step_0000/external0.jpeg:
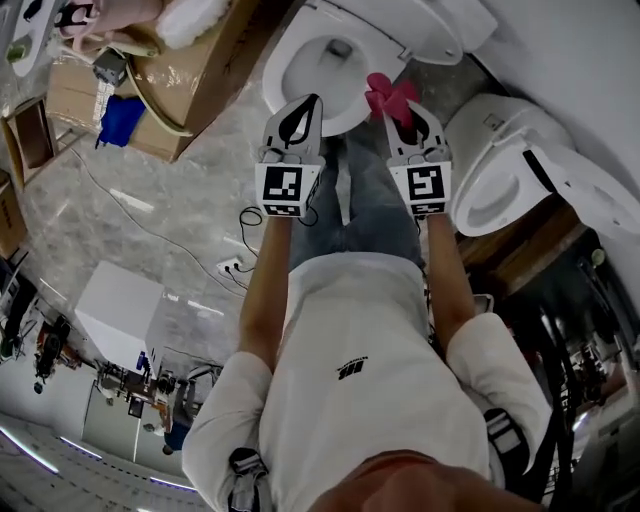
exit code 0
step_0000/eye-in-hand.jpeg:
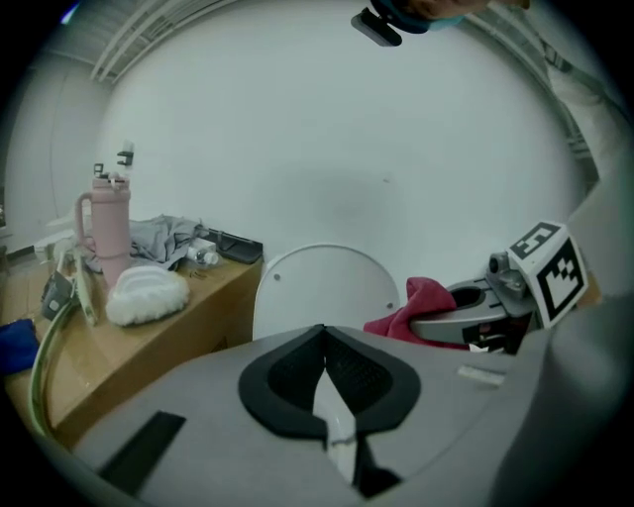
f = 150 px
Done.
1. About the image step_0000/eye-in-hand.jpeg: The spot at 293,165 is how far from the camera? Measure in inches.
roughly 19.8 in
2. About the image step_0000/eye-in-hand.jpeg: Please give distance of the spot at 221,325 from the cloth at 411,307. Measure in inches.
roughly 18.7 in
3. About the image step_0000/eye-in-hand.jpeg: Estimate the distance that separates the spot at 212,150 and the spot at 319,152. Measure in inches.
roughly 19.7 in
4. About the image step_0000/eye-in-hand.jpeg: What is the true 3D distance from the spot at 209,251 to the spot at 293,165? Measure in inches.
roughly 16.6 in
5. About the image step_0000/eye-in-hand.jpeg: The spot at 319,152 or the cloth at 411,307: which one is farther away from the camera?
the spot at 319,152
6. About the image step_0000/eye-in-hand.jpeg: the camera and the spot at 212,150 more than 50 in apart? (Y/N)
N
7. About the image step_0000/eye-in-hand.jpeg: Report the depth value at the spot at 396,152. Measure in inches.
roughly 17.7 in
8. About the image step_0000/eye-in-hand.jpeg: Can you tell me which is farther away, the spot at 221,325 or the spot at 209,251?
the spot at 209,251
